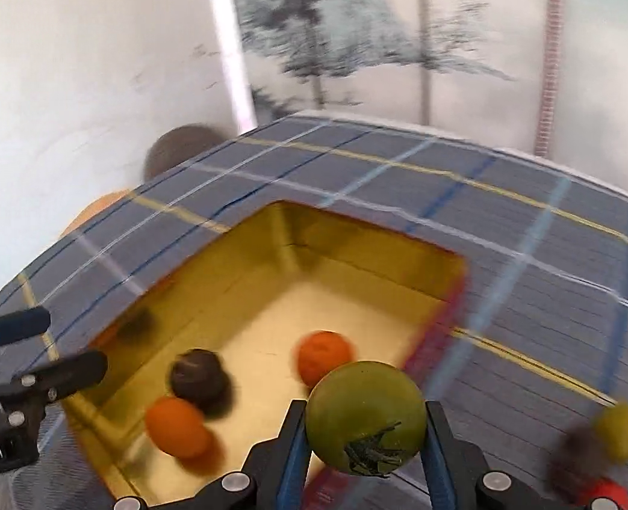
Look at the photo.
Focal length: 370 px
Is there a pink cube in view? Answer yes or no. No
Which is the more distant of the surface at column 109, row 139 and the shallow gold metal tin at column 368, row 264? The surface at column 109, row 139
Could you check if the surface at column 627, row 313 is closer to the camera than 430mm? Answer yes or no. Yes
